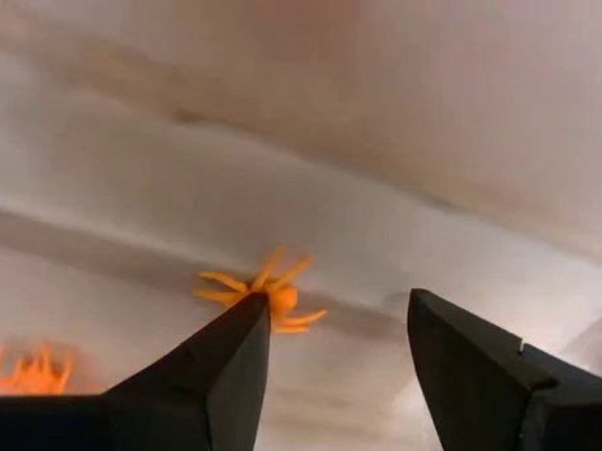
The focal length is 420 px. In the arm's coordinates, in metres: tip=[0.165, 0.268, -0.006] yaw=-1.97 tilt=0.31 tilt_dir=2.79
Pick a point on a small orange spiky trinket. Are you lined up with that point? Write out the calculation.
Small orange spiky trinket: at (41, 376)
Going straight down, the gripper lands at: (345, 297)
Error right in the picture ≈ -0.090 m
Error up in the picture ≈ -0.029 m
Picture right, in the arm's axes = (cos(yaw), sin(yaw)) = (cos(-1.97), sin(-1.97)) = (-0.389, -0.921)
Picture up, in the arm's axes = (-sin(yaw), cos(yaw)) = (0.921, -0.389)
Move = error right × picture right + error up × picture up = -0.090 × (-0.389, -0.921) + (-0.029) × (0.921, -0.389) = (0.008, 0.094) m
Target = tip + move = (0.165, 0.268) + (0.008, 0.094) = (0.173, 0.362) m
Length of the move = √(0.008² + 0.094²) = 0.094 m
Lined up (within 0.02 m)? 0.094 ≥ 0.02, so no
